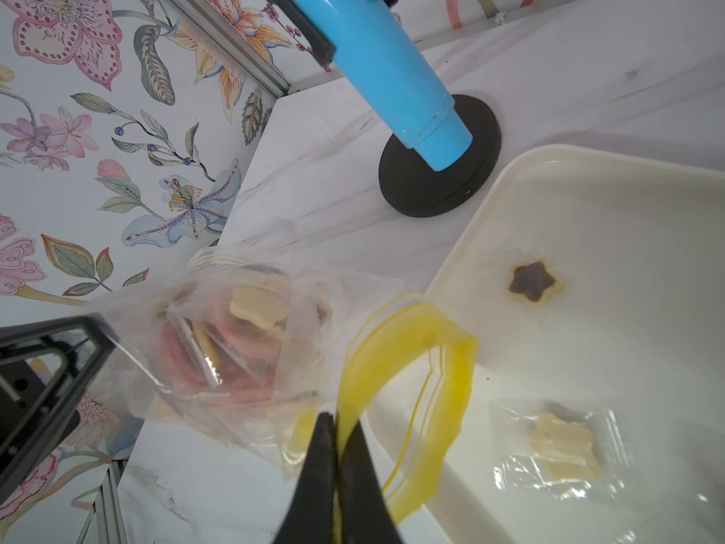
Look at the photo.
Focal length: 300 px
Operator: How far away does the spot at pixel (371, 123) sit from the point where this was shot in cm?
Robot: 36.1
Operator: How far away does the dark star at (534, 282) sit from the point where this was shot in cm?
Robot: 20.6
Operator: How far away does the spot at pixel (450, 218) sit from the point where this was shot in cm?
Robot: 26.2
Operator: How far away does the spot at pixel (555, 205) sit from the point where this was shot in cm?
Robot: 21.3
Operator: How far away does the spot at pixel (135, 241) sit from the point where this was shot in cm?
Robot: 47.6
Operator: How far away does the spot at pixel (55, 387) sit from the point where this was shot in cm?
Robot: 9.9
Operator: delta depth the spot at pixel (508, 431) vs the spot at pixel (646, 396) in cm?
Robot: 2.8
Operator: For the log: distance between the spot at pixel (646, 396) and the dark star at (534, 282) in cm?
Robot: 7.1
